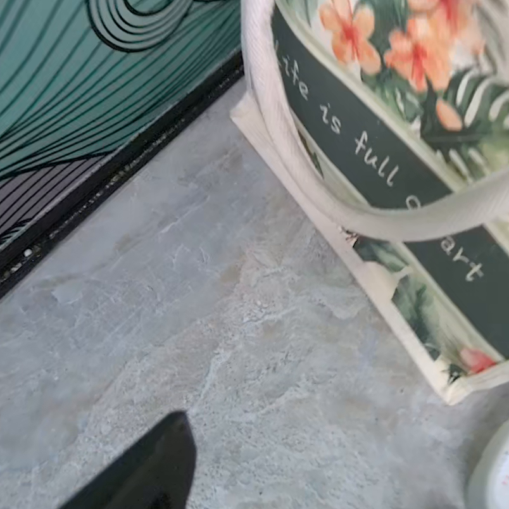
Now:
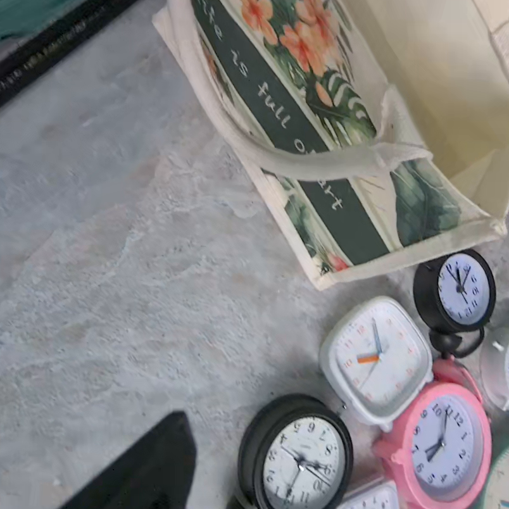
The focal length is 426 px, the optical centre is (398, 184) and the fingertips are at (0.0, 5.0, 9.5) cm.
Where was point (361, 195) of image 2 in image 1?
out of view
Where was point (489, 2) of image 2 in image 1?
out of view
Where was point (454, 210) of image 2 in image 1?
out of view
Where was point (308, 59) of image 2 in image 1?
[425, 69]
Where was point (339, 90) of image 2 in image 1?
[474, 96]
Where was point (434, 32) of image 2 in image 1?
out of view
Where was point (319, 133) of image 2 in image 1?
[441, 176]
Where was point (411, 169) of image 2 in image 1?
out of view
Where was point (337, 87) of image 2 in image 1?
[471, 92]
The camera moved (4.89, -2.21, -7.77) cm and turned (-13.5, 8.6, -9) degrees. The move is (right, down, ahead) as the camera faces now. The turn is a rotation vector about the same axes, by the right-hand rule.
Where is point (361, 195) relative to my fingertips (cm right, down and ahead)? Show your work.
Same point in image 1: out of view, so can't triangulate
Depth ≈ 29.2 cm
Right of the camera = (x - centre x) × depth / focal length = (361 - 398) × 29.2 / 426 = -2.5 cm
Down from the camera = (y - centre y) × depth / focal length = (195 - 184) × 29.2 / 426 = 0.8 cm
From the fingertips = (right, down, depth) - fingertips = (-2.5, 0.8, 29.2) - (0.0, 5.0, 9.5) = (-2.5, -4.2, 19.7) cm
Between the fingers? no
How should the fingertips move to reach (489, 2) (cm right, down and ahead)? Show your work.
Same point in image 1: out of view, so can't triangulate
Depth ≈ 27.4 cm
Right of the camera ≈ 5.9 cm
Down from the camera ≈ -11.0 cm
From the fingertips = (right, down, depth) - fingertips = (5.9, -11.0, 27.4) - (0.0, 5.0, 9.5) = (5.9, -16.0, 17.9) cm
Between the fingers? no
